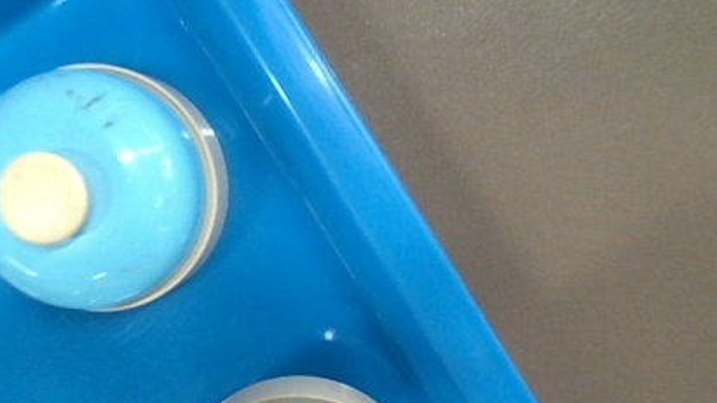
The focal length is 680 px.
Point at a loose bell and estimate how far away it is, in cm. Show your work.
Location: (91, 208)
Opposite edges: (92, 65), (92, 311)
Size in pixels = 311 - 65 = 246 px
Real size ~ 5.8 cm
Distance = focal length * real size / size in pixels = 680 * 5.8 / 246 = 16.0 cm
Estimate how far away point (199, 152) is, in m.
0.17
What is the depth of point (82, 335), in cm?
19.5
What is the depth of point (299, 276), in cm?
18.9
